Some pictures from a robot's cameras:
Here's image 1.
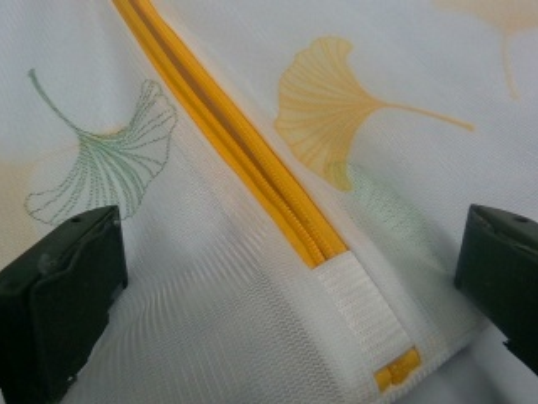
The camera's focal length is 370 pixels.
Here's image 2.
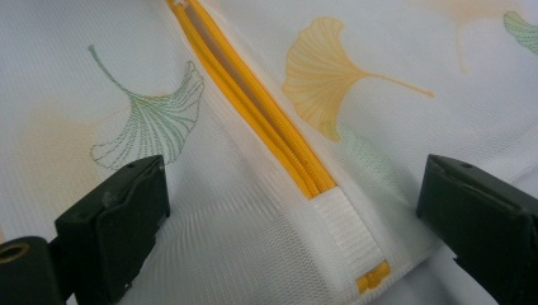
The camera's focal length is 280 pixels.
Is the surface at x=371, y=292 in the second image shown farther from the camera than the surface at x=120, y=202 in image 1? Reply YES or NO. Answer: NO
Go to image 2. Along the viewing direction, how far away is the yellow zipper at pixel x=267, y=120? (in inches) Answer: approximately 4 inches
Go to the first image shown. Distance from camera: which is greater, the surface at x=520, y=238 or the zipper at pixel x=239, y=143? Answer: the zipper at pixel x=239, y=143
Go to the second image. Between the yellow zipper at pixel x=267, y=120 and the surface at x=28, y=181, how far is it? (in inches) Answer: approximately 4 inches
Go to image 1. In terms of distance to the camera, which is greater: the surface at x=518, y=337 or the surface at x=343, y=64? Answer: the surface at x=343, y=64
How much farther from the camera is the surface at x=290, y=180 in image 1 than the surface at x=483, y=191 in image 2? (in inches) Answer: 2 inches
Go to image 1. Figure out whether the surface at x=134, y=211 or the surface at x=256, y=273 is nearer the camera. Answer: the surface at x=256, y=273
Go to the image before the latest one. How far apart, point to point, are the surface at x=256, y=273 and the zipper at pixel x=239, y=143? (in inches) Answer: approximately 2 inches
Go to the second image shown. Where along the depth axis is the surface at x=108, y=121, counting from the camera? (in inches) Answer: approximately 4 inches
